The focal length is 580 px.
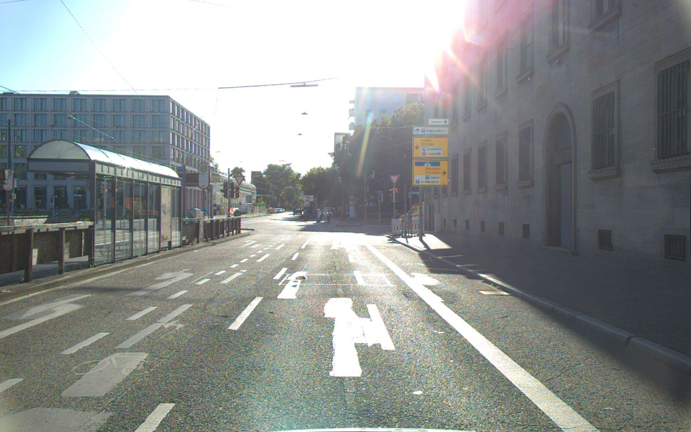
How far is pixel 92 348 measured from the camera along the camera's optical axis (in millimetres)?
6457

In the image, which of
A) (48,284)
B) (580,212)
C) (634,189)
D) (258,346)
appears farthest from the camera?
(580,212)

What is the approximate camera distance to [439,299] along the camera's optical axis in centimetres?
1034

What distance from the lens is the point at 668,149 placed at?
43.8 ft

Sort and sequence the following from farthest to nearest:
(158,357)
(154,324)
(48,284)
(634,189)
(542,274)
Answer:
(634,189) > (542,274) > (48,284) > (154,324) > (158,357)

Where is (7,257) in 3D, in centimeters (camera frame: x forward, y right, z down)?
(1054, -625, 77)

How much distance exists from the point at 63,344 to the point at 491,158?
2392cm

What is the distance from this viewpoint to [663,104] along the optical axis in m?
13.3

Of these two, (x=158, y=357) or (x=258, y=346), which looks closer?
(x=158, y=357)

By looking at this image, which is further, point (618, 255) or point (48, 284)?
point (618, 255)

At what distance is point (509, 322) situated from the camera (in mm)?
8274

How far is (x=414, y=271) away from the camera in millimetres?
15002

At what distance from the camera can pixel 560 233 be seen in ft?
68.0

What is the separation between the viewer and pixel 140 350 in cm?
635

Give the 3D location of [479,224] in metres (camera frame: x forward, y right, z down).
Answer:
(30.52, 6.72, 0.60)

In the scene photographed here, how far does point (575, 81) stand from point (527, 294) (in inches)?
384

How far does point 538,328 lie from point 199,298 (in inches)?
220

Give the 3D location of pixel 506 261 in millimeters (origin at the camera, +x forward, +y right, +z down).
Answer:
(16429, 4396, 1329)

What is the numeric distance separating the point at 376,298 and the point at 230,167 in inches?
1340

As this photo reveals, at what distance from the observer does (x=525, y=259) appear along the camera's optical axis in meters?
17.0

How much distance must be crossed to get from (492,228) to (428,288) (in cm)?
1703

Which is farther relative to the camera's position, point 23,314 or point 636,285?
point 636,285

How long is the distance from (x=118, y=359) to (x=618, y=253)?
13.5 m
